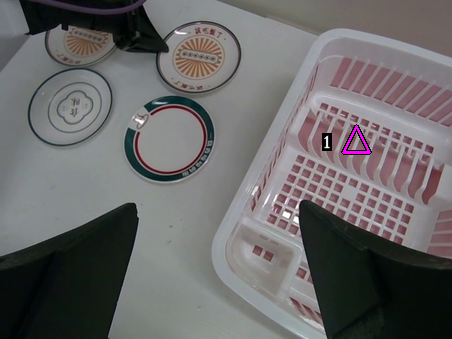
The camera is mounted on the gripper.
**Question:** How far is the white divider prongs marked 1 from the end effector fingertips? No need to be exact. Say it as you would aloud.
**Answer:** three hundred ninety millimetres

